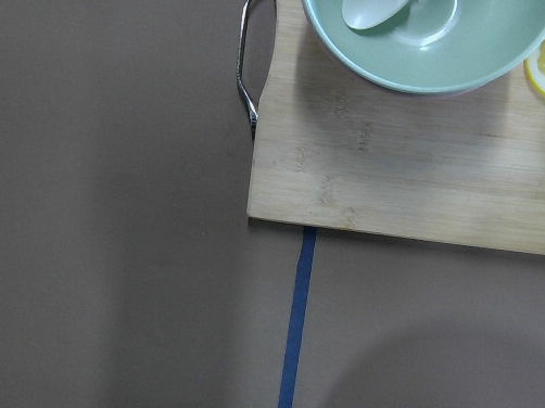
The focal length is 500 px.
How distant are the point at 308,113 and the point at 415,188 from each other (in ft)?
0.282

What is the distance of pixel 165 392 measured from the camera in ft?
1.168

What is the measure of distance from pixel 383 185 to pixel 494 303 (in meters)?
0.110

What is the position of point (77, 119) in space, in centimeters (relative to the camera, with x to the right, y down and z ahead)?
(-13.4, -5.8, 35.1)

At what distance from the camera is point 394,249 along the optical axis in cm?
33.7

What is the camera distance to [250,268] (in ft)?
1.136

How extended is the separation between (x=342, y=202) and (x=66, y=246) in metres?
0.192

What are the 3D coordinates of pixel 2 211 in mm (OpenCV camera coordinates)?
(-187, 5, 358)

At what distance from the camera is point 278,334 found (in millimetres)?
347

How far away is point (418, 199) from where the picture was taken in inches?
12.89

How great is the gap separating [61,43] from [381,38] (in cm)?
21.8

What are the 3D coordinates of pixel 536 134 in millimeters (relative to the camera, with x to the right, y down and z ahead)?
(173, -46, 319)

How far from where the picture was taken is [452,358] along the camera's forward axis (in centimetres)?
33.9

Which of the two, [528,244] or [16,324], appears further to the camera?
[16,324]

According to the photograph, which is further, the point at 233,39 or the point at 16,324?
the point at 16,324

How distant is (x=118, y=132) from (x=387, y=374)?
247 millimetres

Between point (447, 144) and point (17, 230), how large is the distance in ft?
0.981

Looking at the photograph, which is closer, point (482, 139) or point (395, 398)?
point (482, 139)

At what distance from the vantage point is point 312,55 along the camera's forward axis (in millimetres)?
326

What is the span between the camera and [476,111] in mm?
321

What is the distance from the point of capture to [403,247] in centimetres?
33.7
